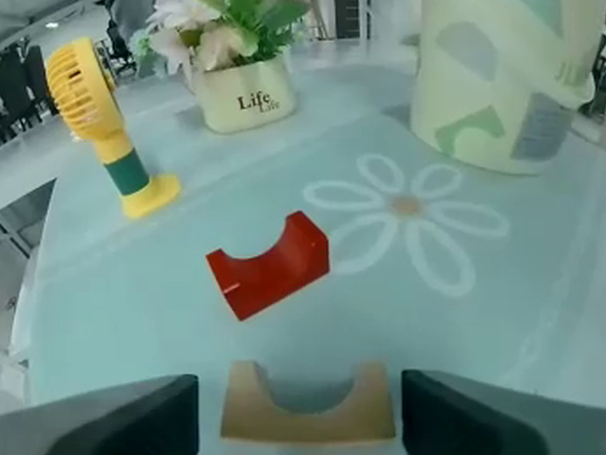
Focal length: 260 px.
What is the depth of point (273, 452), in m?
0.096
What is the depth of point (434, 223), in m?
0.179
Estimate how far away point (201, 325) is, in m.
0.141
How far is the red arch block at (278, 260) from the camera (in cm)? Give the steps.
Actual size ~ 6.2 cm
Edge pixels: (219, 290), (327, 236)
Apparent size = sqrt((327 - 219)**2 + (290 - 236)**2) = 121 px
Depth = focal length * actual size / apparent size = 260 * 6.2 / 121 = 13.3 cm
